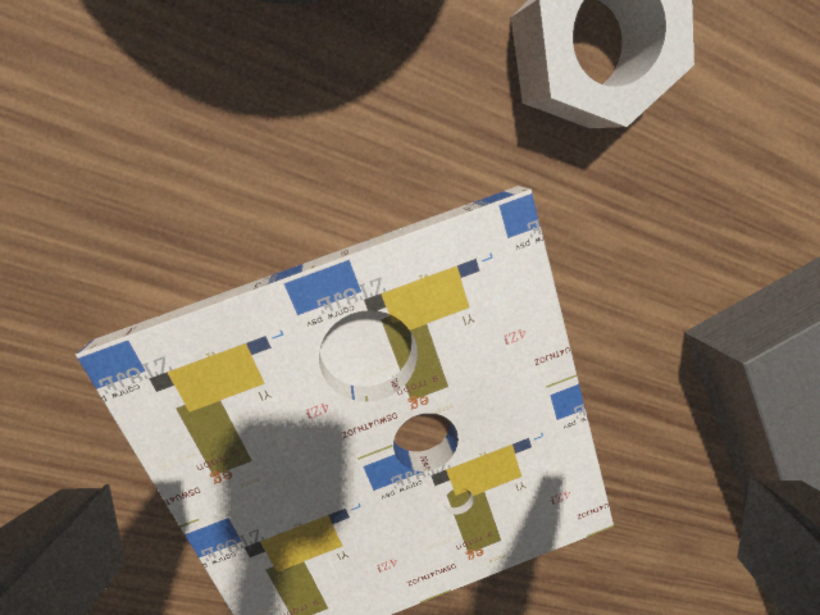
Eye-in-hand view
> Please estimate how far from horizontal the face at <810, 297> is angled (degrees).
90 deg
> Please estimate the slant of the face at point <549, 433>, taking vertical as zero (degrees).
90 deg
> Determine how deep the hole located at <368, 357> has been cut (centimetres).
1.0 cm
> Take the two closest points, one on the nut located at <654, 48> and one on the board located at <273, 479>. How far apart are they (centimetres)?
2.2 cm
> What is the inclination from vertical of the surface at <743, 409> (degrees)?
0 deg
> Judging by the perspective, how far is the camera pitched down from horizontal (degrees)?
70 deg
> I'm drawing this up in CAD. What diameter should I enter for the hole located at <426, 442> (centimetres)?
2.1 cm
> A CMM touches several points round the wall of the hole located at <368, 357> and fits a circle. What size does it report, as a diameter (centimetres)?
2.9 cm
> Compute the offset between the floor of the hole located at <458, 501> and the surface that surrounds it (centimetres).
0.3 cm
